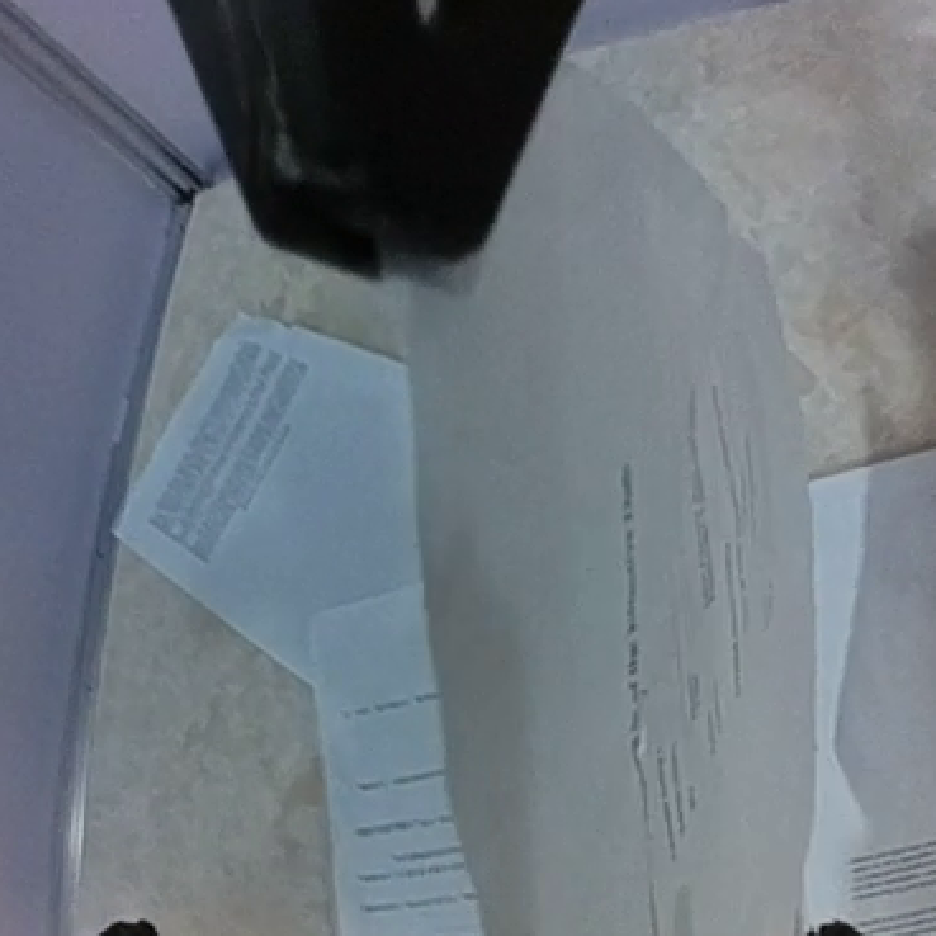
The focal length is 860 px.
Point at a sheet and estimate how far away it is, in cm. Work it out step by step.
Pixel: (285, 445)
Endpoints: (225, 617), (377, 357)
Apparent size = sqrt((377 - 225)^2 + (617 - 357)^2) = 301 px
True size: about 20.7 cm
Distance from the camera = focal length * true size / apparent size = 860 * 20.7 / 301 = 59.1 cm
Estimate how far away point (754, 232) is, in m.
0.489
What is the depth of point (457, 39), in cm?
5.2
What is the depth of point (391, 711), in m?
0.486
